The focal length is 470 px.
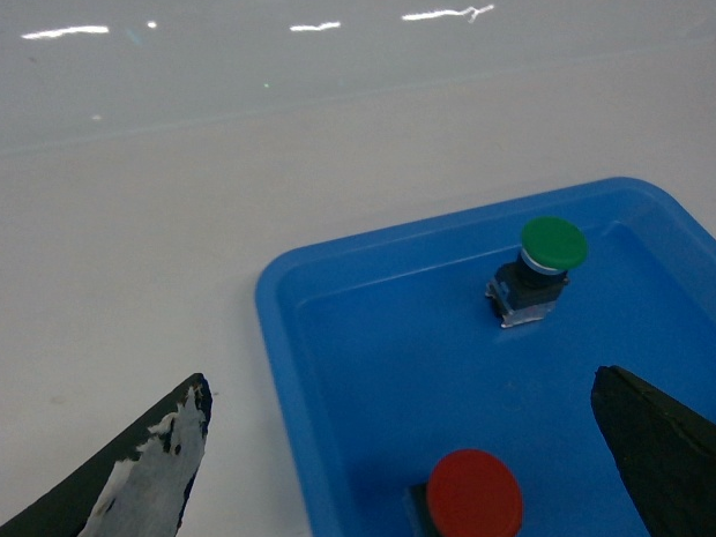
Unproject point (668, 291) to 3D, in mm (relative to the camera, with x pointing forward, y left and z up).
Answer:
(346, -235, -18)

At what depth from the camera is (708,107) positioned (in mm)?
514

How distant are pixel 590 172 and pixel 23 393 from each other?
1.544ft

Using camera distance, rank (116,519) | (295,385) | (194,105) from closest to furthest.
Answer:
(116,519) < (295,385) < (194,105)

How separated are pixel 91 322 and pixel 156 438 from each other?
10.69 inches

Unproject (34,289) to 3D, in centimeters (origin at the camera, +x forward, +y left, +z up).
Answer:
(32.4, 22.3, -1.5)

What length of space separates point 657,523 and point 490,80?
1.709 ft

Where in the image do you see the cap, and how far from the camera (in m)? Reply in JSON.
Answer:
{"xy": [476, 498], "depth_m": 0.181}

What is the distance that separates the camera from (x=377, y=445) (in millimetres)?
265

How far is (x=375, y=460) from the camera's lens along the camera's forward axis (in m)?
0.26

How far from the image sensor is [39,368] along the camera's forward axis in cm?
28.9

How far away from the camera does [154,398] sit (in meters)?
0.28

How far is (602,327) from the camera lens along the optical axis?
1.059ft

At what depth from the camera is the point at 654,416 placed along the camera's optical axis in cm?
8.1

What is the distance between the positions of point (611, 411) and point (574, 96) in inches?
19.94

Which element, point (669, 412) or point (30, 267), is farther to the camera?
point (30, 267)

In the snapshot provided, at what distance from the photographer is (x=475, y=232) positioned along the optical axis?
341 millimetres
